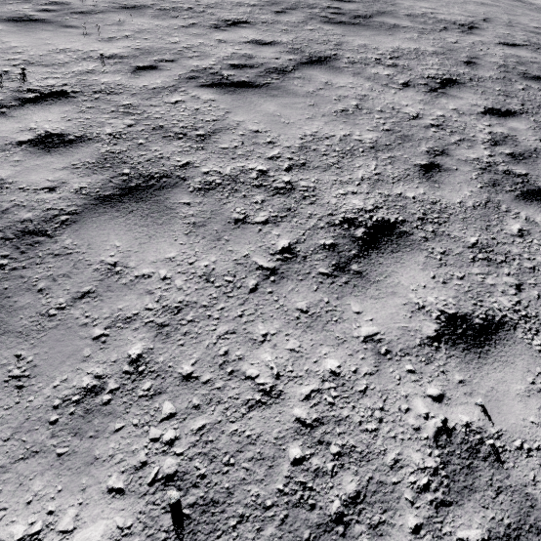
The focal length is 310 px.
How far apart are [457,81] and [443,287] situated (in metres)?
4.59

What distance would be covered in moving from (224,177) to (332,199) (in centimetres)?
108

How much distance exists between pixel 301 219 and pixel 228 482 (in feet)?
6.50

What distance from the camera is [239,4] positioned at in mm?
6869

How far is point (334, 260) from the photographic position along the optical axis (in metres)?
2.52

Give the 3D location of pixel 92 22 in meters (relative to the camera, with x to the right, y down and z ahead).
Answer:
(-3.13, -4.38, 5.56)

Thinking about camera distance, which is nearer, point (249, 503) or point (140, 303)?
point (249, 503)

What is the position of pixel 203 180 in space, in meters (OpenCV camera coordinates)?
(-0.64, -0.87, 3.02)

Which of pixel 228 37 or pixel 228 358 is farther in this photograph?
pixel 228 37

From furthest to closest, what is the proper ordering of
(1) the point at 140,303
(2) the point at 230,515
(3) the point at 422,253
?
(3) the point at 422,253
(1) the point at 140,303
(2) the point at 230,515

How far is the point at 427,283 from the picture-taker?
8.02 ft

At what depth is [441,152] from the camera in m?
3.63

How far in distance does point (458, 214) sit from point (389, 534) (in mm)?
2669

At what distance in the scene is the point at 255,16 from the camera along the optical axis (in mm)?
6399

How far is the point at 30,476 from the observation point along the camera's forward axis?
1.62 metres

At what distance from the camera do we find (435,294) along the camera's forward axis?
2.39m

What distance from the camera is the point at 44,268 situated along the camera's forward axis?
2.33 meters

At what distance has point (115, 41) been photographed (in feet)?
16.7

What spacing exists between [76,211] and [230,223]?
4.16 feet

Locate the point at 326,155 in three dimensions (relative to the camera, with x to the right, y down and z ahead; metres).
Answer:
(0.63, -1.28, 3.41)

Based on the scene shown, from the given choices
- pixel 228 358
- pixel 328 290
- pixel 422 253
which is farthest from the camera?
pixel 422 253

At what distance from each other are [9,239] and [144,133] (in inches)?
66.5

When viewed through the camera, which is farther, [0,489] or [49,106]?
[49,106]
